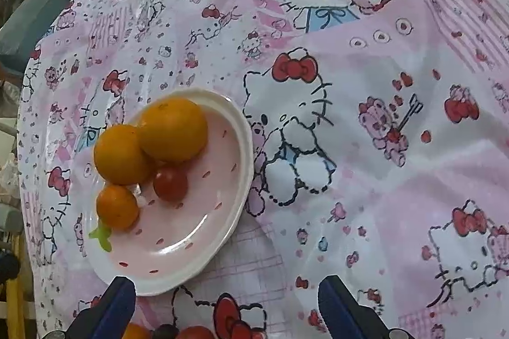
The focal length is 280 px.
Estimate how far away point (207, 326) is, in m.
0.20
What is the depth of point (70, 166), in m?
0.34
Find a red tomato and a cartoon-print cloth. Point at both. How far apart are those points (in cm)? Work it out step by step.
Red tomato: at (170, 180), depth ≈ 23.6 cm
Cartoon-print cloth: at (410, 58), depth ≈ 15.8 cm
Offset across the image ≈ 20.5 cm
Depth offset = 23.6 - 15.8 = 7.8 cm
Distance = √(offset across the image² + depth offset²) = √(20.5² + 7.8²) = 21.9 cm
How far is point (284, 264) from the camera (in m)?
0.18
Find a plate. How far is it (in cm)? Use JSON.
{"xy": [172, 241], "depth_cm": 24.2}
